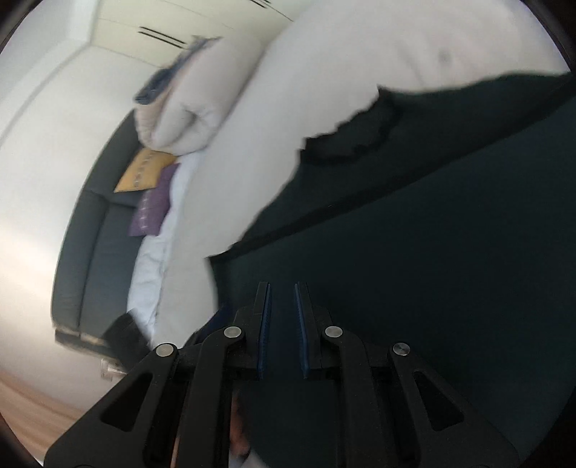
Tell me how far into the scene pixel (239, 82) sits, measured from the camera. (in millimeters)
797 millimeters.
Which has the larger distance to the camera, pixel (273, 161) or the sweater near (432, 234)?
It would be pixel (273, 161).
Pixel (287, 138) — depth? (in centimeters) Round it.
Roughly 26 centimeters.
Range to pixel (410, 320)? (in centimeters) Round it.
Roughly 9 centimeters.
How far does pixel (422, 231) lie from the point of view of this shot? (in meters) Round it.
Approximately 0.10 meters.
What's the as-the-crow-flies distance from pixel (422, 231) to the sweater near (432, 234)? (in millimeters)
Around 6 millimeters.
